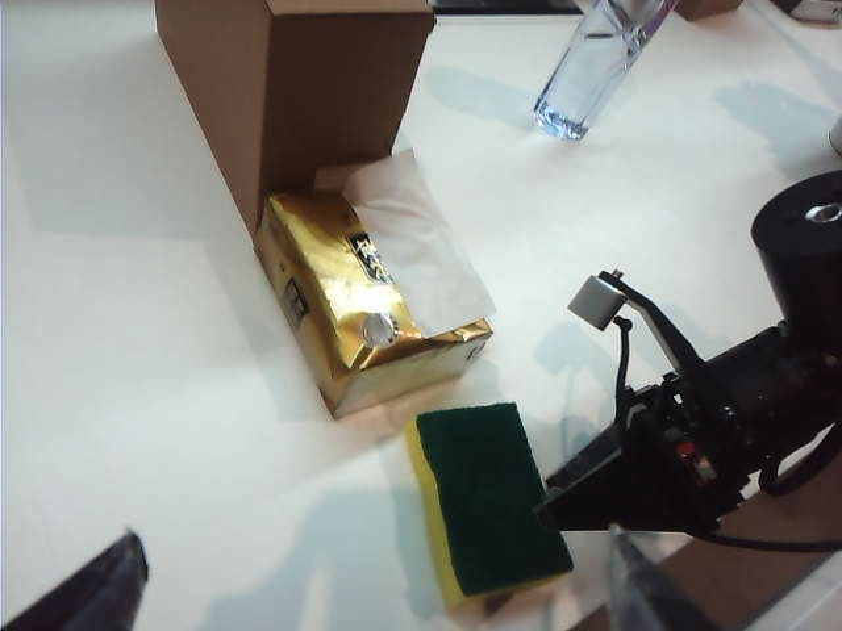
The sponge at (x=469, y=452) — how long is it? (in inches) Reply in plain English.
close to 4.0 inches
How wide does the sponge at (x=469, y=452) measure? (in inches) Reply in plain English.
I'd put it at 2.7 inches.
How far into the scene is the tissue pack at (x=366, y=354), counting from the camera? (in inches) Reply in plain English.
The depth is 12.9 inches.
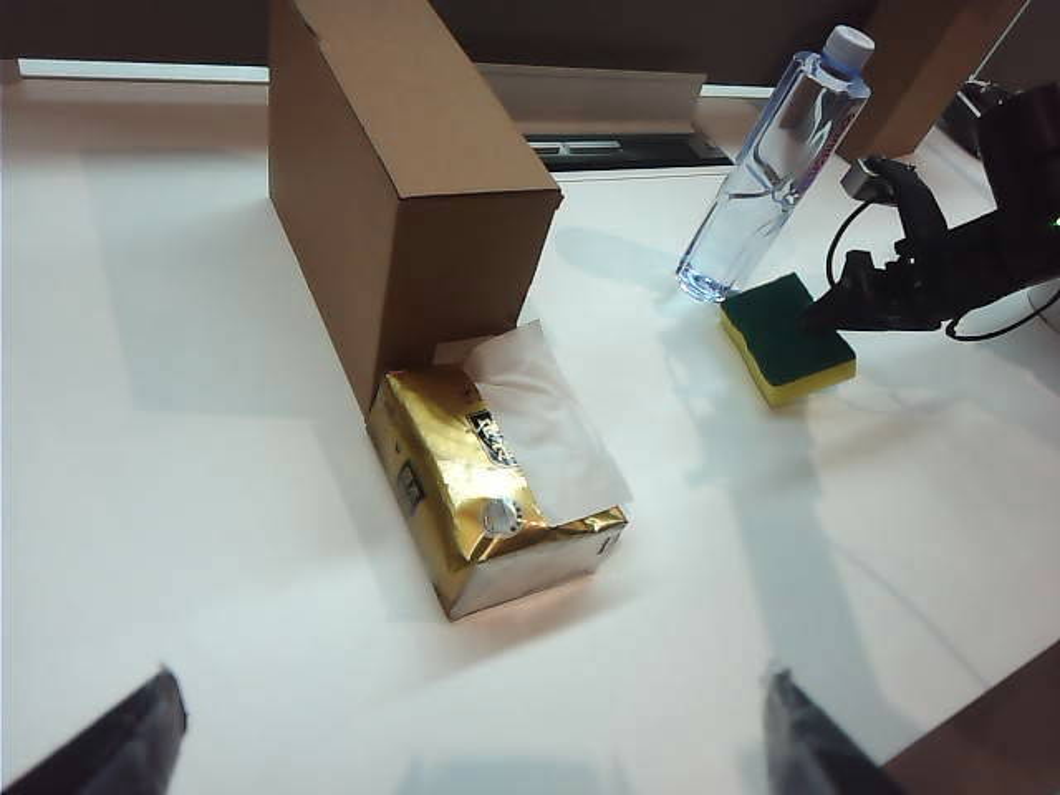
How wide does the bottle at (x=822, y=91) measure? (in inches) Reply in plain English.
I'd put it at 2.4 inches.
How far into the scene is the tissue pack at (x=491, y=550), counting from the camera? (in inches) Reply in plain English.
The depth is 14.9 inches.
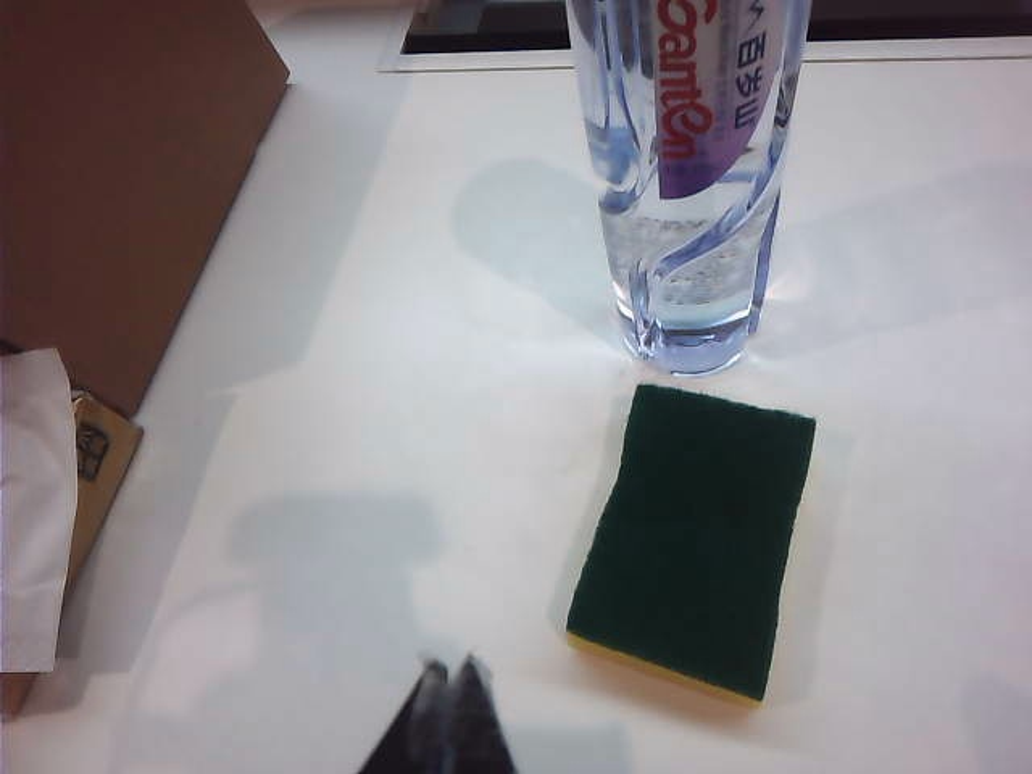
How far into the scene is the bottle at (x=686, y=81), counting from the camera? (in inches) Reply in plain English.
The depth is 6.9 inches.
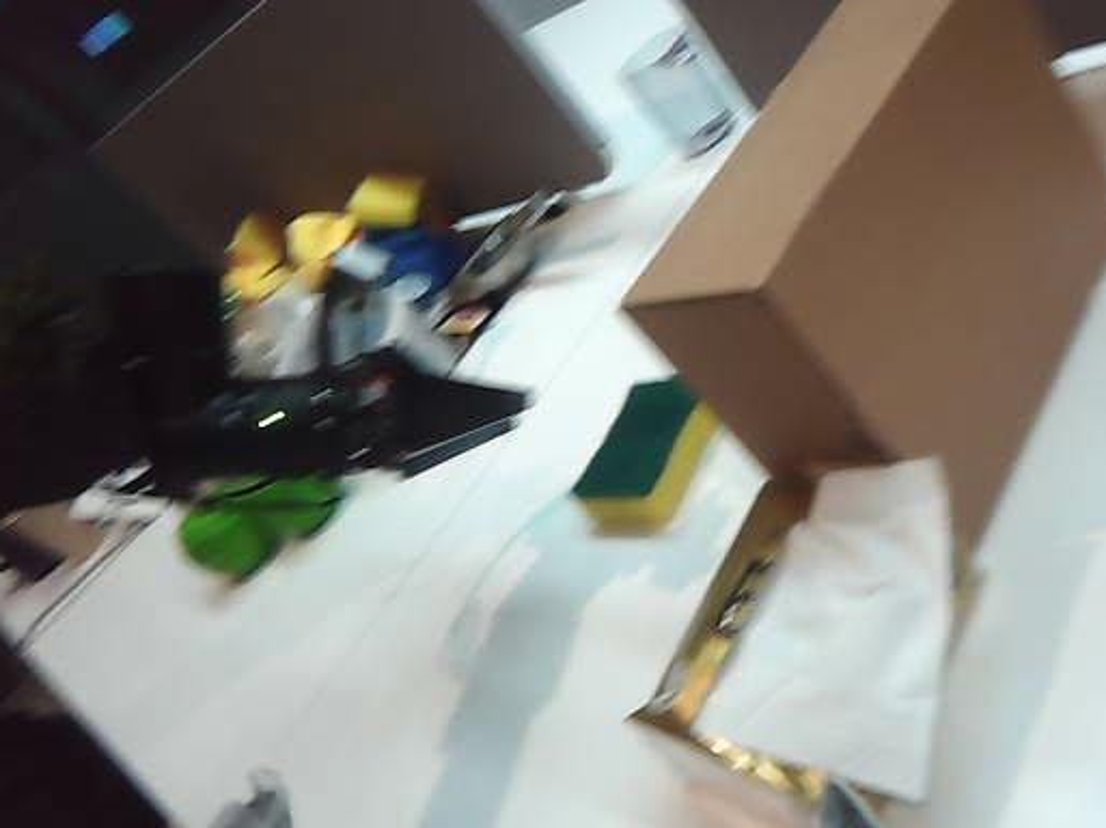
How far into the scene is the sponge at (x=634, y=479), counting from the camera? (in inches) Reply in plain English.
The depth is 23.4 inches.
